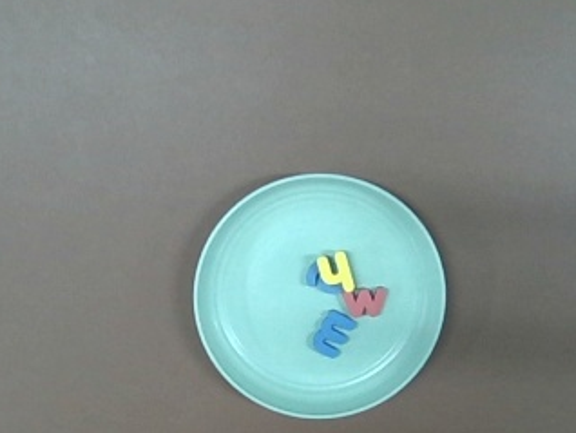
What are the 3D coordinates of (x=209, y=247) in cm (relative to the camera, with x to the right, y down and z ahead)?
(-6.1, 2.5, 54.8)

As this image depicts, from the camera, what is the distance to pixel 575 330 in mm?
582

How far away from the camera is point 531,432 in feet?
1.941

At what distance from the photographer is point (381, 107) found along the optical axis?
56.2 centimetres

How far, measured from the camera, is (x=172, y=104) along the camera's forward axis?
562 millimetres

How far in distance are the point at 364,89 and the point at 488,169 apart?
11.6 centimetres

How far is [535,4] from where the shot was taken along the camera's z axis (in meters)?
0.554

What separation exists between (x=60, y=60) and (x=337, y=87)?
216 mm

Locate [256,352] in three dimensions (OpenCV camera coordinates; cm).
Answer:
(-2.7, 11.4, 58.0)

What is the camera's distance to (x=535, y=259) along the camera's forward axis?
575 millimetres

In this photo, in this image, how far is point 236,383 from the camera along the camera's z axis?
564mm

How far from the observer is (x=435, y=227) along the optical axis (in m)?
0.572

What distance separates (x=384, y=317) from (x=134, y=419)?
232mm

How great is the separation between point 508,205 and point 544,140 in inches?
2.24

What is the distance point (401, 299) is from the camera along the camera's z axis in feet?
1.880

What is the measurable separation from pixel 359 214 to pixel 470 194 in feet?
0.295

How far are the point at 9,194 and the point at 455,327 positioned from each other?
38.1cm

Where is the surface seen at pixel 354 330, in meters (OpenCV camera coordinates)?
(0.055, 0.095, 0.578)
